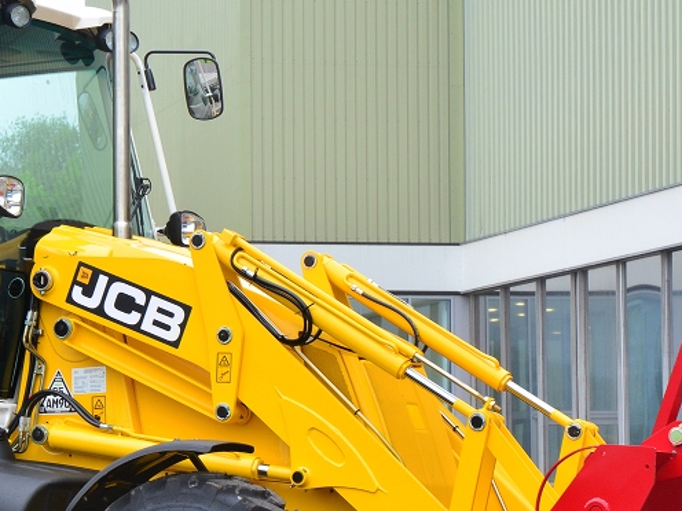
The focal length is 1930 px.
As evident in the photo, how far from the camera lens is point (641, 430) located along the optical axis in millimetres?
29641

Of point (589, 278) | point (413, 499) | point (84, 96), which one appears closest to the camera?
point (413, 499)

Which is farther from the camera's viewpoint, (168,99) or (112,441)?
(168,99)

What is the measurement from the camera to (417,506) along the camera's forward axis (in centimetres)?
758

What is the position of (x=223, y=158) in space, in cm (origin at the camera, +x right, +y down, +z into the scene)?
(-205, -169, 3367)

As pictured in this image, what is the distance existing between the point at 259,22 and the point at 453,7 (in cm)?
351

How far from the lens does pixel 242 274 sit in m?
8.05

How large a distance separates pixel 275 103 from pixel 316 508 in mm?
25292

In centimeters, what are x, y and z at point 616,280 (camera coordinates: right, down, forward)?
(419, 40, 2991)

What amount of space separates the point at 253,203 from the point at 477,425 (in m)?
25.5

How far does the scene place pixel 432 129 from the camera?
33.9 metres

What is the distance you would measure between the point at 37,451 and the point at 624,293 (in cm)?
2209

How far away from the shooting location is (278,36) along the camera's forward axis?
108 ft

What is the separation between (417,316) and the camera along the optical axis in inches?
339

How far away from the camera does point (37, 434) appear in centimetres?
831

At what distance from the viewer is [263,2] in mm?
32890

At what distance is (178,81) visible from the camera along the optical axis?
111 ft

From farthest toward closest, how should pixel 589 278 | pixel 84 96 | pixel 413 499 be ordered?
pixel 589 278 → pixel 84 96 → pixel 413 499

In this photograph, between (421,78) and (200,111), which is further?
(421,78)

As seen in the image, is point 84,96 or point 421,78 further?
point 421,78

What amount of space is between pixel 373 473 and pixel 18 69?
262cm

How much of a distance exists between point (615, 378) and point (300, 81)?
7.51 metres

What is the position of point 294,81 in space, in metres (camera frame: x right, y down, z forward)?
(-0.79, -2.95, 32.96)
